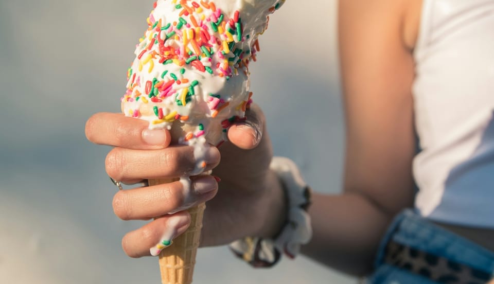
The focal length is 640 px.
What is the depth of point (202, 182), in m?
0.273
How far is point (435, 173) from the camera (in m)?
0.416
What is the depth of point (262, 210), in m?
0.354
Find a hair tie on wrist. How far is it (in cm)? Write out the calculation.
Position in the image: (291, 226)
Edges: (262, 266), (300, 174)
Size in pixels = √((300 - 262)² + (266 - 174)²) = 100 px
Actual size ≈ 5.9 cm
Depth = focal length · actual size / size in pixels = 640 · 5.9 / 100 = 37.8 cm
